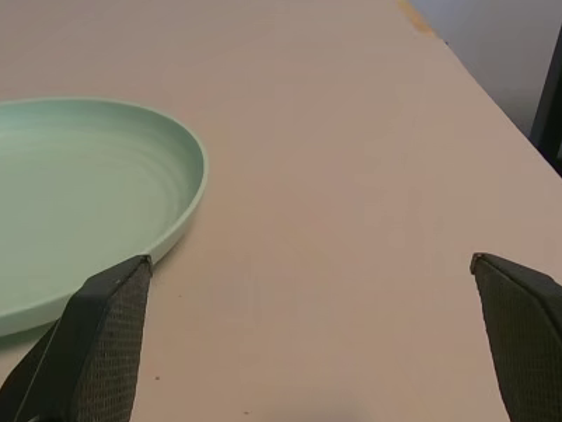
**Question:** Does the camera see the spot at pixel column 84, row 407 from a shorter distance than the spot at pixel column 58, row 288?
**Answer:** yes

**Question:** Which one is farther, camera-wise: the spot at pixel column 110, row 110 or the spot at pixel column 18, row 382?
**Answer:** the spot at pixel column 110, row 110

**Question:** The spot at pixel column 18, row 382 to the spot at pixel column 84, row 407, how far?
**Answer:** 1.1 centimetres

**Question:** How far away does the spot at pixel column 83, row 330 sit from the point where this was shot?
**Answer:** 9.0 centimetres

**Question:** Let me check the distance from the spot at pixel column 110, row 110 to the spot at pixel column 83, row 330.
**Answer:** 23.5 centimetres

